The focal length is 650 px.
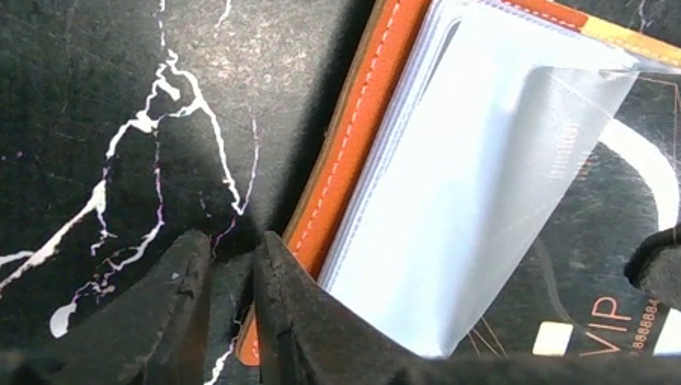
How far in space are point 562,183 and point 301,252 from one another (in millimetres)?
68

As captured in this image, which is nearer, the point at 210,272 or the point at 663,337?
the point at 210,272

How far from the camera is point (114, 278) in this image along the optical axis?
14.2 centimetres

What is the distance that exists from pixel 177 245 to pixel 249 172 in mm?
25

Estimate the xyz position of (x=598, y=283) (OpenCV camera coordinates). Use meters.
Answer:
(0.068, 0.024, 0.189)

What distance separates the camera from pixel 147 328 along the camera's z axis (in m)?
0.086

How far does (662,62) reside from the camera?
176mm

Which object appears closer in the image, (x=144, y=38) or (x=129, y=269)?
(x=144, y=38)

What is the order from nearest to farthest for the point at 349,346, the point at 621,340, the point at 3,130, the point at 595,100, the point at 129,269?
the point at 349,346, the point at 3,130, the point at 129,269, the point at 595,100, the point at 621,340

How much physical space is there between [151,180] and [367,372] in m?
0.078

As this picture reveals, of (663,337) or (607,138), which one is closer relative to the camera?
(607,138)

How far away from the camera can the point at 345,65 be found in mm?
142

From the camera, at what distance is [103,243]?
0.449ft

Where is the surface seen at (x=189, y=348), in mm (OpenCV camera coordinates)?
(-27, 28, 116)

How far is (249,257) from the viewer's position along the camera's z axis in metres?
0.155

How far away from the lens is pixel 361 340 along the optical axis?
87 millimetres

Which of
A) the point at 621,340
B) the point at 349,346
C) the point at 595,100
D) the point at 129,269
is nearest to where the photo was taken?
the point at 349,346

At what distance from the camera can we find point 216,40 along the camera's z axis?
12.7 cm

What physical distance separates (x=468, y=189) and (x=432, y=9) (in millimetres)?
48

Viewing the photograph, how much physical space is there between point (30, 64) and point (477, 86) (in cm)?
9.7

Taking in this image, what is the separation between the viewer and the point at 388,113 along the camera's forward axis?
148 mm

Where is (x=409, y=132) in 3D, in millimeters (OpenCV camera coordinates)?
(15, -14, 153)

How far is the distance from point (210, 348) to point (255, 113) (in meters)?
0.063
